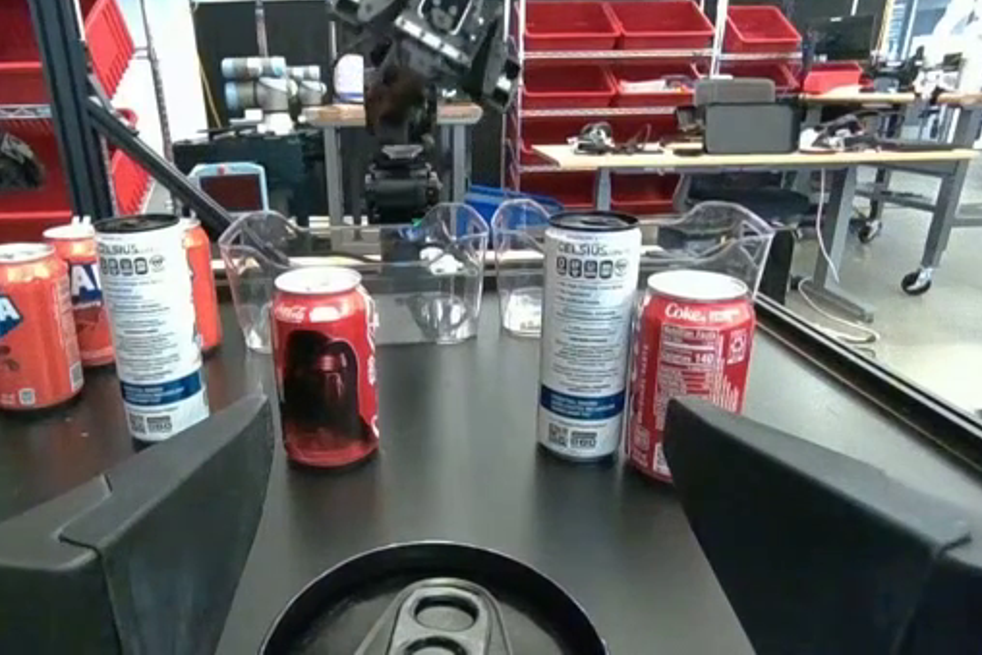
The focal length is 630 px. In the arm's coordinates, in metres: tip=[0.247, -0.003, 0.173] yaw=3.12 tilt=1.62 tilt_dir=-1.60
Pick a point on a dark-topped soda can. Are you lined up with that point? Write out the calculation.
Dark-topped soda can: pixel (414, 615)
Where the gripper would land if it went straight down: below the image
Offset right in the image ≈ -0.011 m
Offset up in the image ≈ -0.013 m (measured in the arm's xy plane; from this camera angle, the point appears above the landing spot)
Image right, in the arm's axes = (cos(yaw), sin(yaw)) = (cos(3.12), sin(3.12)) = (-1.000, 0.022)
Image up, in the arm's axes = (-sin(yaw), cos(yaw)) = (-0.022, -1.000)
Move = offset right · image right + offset up · image up = -0.011 · (-1.000, 0.022) + (-0.013) · (-0.022, -1.000) = (0.011, 0.013) m
New position = tip + move = (0.247, -0.003) + (0.011, 0.013) = (0.258, 0.010) m
Distance to move = √(0.011² + 0.013²) = 0.017 m
Lined up (within 0.02 m)? 0.017 < 0.02, so yes
